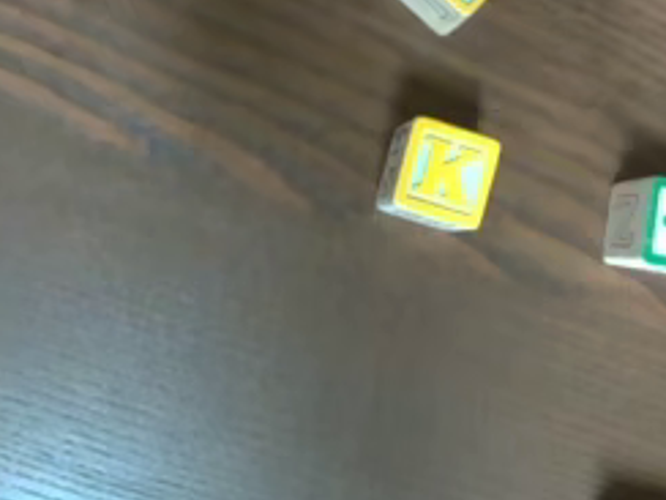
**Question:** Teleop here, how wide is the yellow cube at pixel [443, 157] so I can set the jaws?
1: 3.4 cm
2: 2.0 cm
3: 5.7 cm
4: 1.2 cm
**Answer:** 1

